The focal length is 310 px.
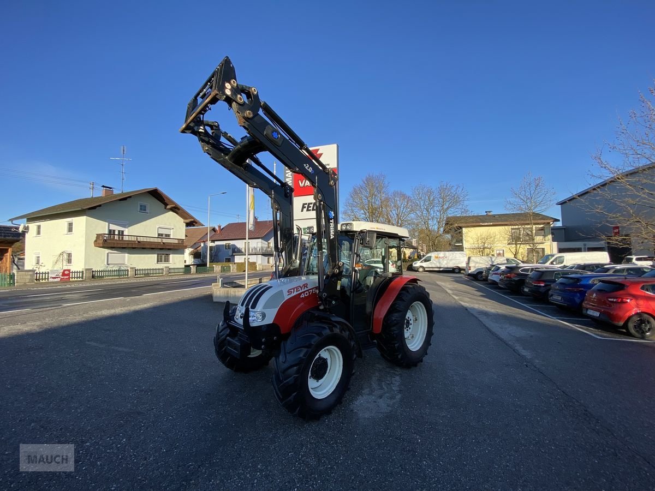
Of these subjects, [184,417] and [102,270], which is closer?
[184,417]

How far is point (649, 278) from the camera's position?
7281mm

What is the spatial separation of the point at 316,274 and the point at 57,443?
3.12 m

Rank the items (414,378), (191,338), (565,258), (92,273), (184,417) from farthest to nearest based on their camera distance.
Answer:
(92,273) > (565,258) > (191,338) > (414,378) > (184,417)

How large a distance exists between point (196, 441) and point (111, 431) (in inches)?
34.9

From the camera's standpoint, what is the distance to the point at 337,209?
418cm

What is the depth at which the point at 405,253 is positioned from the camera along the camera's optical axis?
627cm

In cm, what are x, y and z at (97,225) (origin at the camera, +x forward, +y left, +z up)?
(2897, 2164, 188)

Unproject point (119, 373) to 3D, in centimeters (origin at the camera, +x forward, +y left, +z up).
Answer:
(449, 304, -188)

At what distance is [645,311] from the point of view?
6.89 metres

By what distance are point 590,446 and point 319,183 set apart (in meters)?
3.85

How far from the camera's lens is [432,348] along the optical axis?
5945mm

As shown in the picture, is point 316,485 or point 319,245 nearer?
point 316,485

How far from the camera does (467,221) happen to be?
41500 mm

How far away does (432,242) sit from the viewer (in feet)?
137

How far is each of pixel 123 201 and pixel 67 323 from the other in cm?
2876

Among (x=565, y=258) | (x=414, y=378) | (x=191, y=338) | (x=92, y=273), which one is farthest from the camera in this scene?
(x=92, y=273)

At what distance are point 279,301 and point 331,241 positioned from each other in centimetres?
103

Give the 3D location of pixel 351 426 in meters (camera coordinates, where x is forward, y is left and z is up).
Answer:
(3.13, -0.24, -1.85)

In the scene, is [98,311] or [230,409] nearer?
[230,409]

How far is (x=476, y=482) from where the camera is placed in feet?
7.84

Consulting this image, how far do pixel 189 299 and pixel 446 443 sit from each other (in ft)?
37.1

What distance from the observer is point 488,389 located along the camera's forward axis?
4.08 m
